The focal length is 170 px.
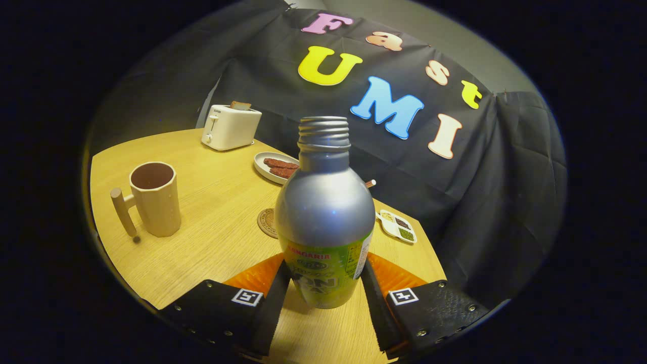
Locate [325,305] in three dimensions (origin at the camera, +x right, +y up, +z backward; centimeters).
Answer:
(-0.3, -12.8, -12.1)

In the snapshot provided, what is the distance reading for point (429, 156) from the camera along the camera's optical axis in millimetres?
717

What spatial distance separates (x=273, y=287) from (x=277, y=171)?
18.23 inches

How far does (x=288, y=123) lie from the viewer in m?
0.764

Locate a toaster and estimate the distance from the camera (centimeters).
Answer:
[230,126], 45.0 centimeters

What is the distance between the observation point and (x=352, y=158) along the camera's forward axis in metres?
0.787

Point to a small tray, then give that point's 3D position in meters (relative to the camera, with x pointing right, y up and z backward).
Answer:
[398, 226], at (0.235, -0.145, -0.503)

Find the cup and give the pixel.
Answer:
[154,198]

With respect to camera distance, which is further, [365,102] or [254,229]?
[365,102]

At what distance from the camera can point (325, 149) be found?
0.267 ft

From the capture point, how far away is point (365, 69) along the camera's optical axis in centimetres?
61.4

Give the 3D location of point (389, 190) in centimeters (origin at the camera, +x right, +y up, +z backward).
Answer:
(31.7, -0.9, -80.6)

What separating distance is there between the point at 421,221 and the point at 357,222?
2.846ft

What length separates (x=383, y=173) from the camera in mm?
785

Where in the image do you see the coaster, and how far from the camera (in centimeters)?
(267, 222), 30.7 centimeters

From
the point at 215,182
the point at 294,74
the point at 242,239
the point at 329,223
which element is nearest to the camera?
the point at 329,223

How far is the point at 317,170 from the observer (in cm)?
8.6

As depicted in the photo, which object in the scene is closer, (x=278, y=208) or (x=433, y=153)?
(x=278, y=208)

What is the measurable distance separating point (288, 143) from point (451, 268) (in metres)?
1.071

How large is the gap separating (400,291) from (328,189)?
0.079 metres

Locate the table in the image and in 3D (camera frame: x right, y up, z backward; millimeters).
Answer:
(212, 237), at (-195, -95, -219)

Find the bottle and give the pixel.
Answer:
[326, 217]

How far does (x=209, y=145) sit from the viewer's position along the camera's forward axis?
489 millimetres
